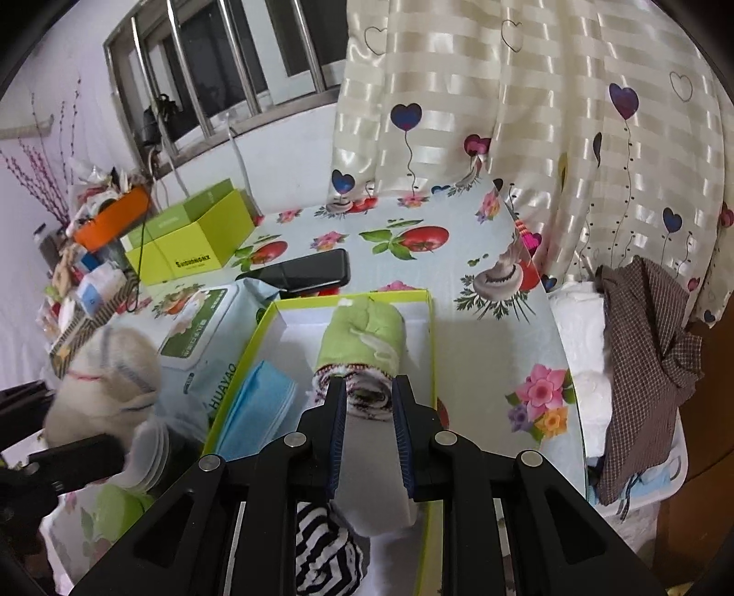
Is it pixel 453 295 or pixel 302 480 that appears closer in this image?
pixel 302 480

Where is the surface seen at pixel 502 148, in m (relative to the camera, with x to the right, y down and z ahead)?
(0.204, -0.244, 0.335)

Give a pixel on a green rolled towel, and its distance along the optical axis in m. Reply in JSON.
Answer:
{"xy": [363, 344], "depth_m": 0.173}

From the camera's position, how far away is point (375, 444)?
139 mm

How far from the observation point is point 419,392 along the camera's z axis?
0.200 meters

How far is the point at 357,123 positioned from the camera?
1.213 ft

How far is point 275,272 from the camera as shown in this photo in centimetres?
35.5

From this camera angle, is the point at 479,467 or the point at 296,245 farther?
the point at 296,245

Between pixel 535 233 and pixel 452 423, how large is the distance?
41.8 cm

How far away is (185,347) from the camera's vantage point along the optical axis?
197 millimetres

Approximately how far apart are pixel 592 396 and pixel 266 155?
681 mm

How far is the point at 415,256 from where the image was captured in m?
0.334

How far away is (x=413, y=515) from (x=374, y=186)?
0.467 meters

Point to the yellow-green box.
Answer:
(429, 321)

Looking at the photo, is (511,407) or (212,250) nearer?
(511,407)

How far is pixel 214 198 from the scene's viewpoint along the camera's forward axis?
42.4 cm

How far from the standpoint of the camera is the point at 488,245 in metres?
0.288

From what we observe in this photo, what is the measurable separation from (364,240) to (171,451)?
341mm

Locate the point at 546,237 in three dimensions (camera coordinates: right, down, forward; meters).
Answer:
(0.321, -0.133, 0.418)
